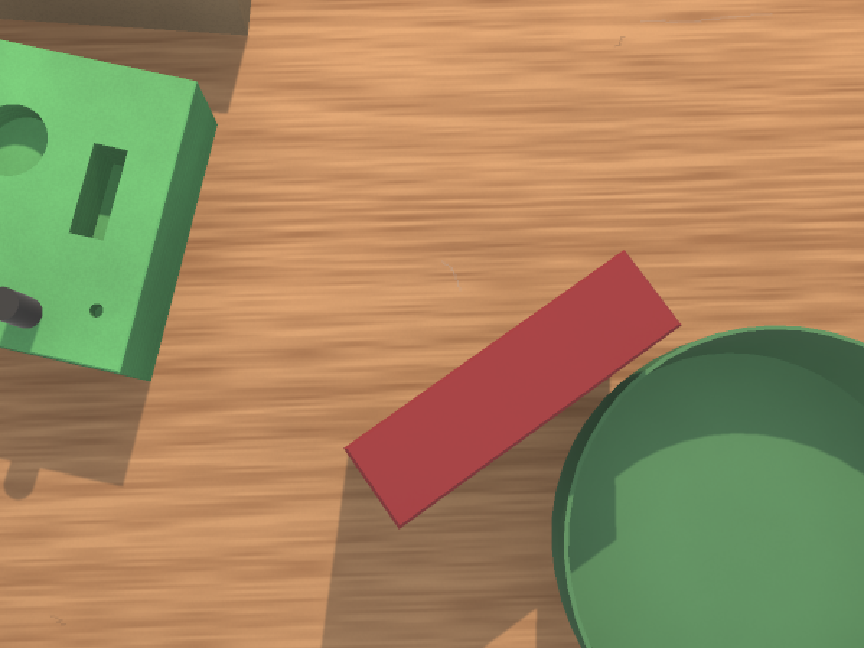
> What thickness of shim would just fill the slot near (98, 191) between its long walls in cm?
1.1
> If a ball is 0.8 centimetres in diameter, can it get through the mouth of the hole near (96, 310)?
no
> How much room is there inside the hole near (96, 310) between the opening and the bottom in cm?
0.5
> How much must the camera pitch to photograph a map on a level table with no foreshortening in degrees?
9
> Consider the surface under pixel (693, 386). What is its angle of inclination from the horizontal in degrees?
0
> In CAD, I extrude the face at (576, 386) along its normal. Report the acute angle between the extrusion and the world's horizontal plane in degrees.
89
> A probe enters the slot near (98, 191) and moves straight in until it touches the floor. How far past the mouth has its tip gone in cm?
2.1
